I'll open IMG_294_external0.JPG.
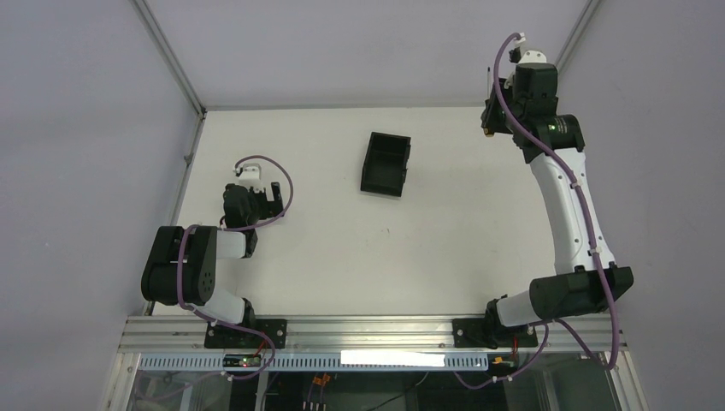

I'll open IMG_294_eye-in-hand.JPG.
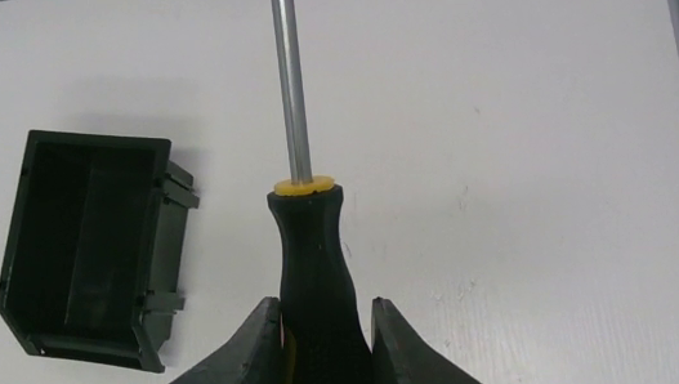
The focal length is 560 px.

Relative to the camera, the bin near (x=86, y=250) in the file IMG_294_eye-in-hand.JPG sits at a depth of 49cm.
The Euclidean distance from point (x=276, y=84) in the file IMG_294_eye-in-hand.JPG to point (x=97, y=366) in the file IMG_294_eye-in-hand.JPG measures 29cm.
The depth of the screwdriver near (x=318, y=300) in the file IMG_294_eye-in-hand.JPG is 13cm.
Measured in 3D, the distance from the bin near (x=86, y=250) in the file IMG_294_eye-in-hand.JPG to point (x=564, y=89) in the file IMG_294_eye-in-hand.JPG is 44cm.
